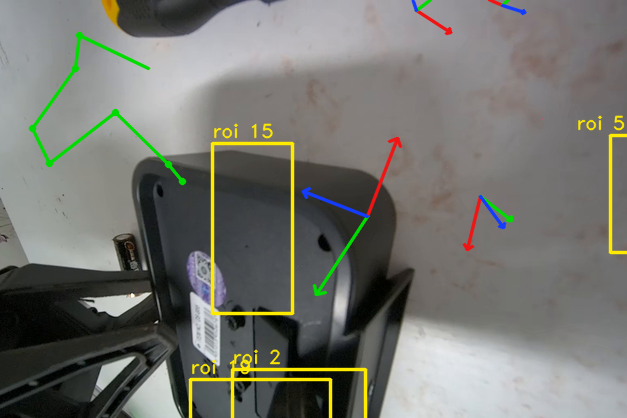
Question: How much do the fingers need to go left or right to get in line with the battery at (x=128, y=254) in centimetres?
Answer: 12.3 centimeters left

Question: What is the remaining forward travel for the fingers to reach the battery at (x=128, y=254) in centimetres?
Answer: 11.7 centimeters

